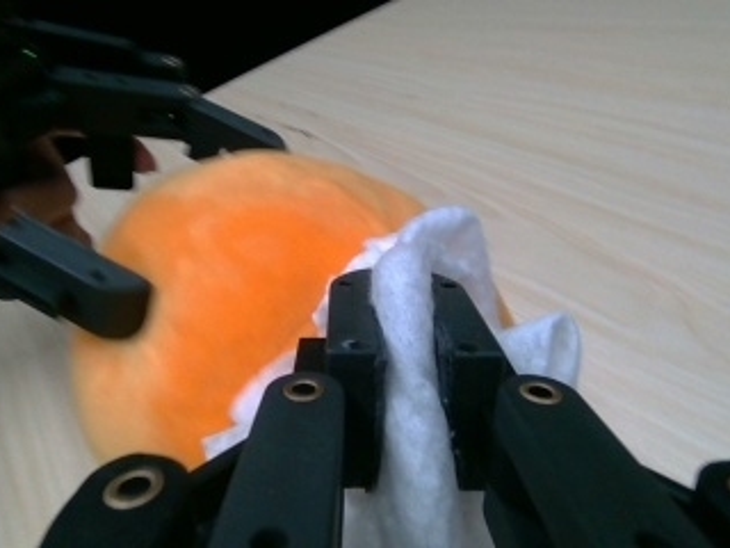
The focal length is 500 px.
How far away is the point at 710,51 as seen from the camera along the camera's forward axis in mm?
335

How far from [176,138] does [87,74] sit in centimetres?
3.6

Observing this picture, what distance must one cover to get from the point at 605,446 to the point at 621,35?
0.417 metres

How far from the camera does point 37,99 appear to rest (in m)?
0.161

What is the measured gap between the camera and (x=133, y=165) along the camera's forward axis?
196mm

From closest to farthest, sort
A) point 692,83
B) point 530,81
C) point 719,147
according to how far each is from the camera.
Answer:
point 719,147 < point 692,83 < point 530,81

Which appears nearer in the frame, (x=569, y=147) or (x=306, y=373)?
(x=306, y=373)

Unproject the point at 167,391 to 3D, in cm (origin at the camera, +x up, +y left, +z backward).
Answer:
(-2.4, 4.0, -9.9)

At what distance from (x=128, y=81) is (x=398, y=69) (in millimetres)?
303

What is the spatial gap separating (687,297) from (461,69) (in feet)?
0.906

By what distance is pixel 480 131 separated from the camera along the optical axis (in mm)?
323

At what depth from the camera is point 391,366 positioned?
0.084 meters

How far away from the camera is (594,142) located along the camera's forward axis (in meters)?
0.286

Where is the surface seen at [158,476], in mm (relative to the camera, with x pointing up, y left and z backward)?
(-23, 24, -56)

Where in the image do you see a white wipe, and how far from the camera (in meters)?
(423,343), 0.086 meters

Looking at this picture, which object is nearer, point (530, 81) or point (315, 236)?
point (315, 236)

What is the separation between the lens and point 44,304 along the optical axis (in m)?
0.122

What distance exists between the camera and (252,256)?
0.111 metres
